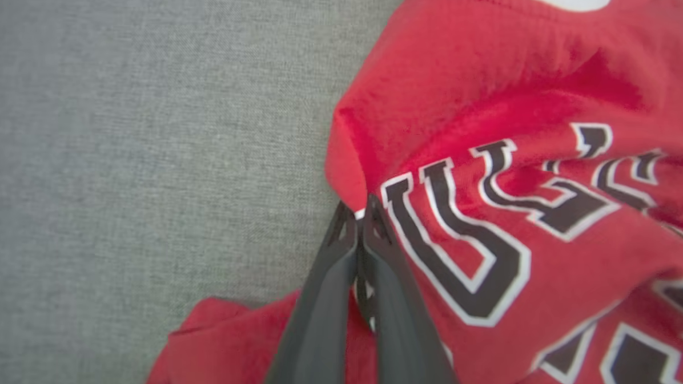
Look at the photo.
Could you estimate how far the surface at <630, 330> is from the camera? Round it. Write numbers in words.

Eight centimetres

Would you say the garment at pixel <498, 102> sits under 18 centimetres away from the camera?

Yes

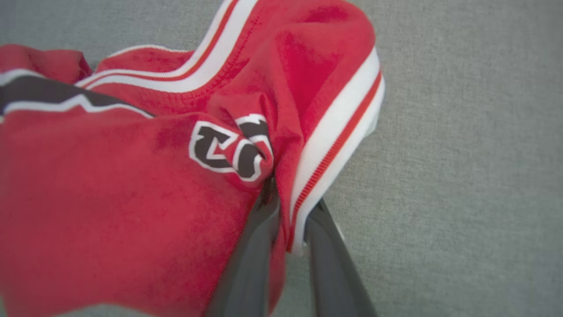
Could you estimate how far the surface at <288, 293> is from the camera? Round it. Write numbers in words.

Twelve centimetres

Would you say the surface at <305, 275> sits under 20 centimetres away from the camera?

Yes

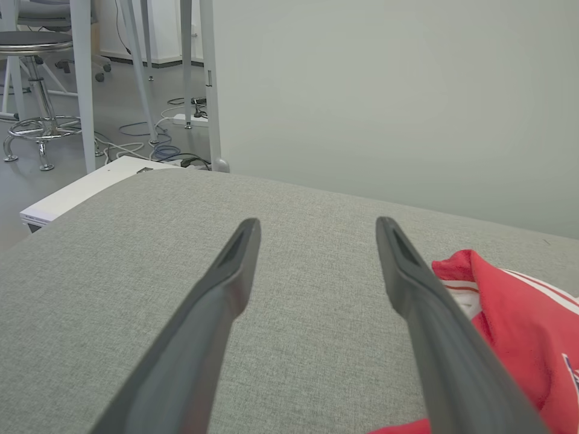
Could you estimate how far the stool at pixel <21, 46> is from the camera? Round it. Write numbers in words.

Ninety-two centimetres

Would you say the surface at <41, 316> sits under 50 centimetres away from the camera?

Yes

